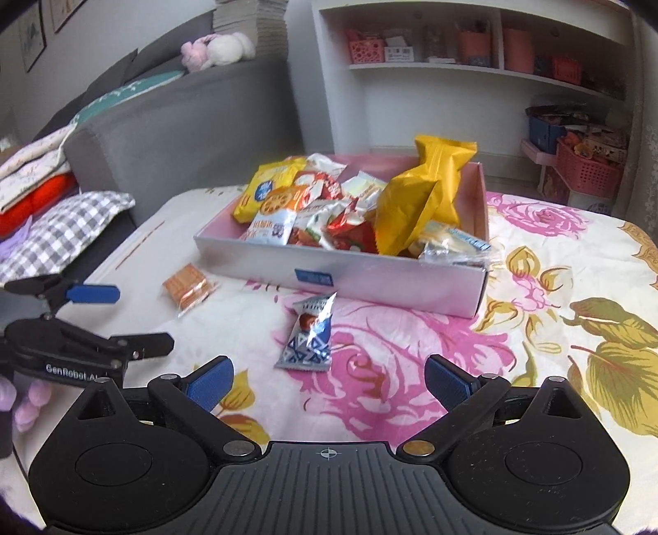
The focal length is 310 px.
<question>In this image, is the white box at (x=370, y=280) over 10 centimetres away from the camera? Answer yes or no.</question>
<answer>yes</answer>
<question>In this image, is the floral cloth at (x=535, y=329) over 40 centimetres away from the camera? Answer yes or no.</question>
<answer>no</answer>
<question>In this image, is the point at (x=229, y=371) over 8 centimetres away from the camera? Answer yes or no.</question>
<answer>yes</answer>
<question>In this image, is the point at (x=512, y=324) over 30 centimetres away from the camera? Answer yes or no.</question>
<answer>no</answer>
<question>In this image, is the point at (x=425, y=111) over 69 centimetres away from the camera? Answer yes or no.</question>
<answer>yes</answer>
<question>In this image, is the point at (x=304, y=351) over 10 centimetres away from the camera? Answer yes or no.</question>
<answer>yes</answer>
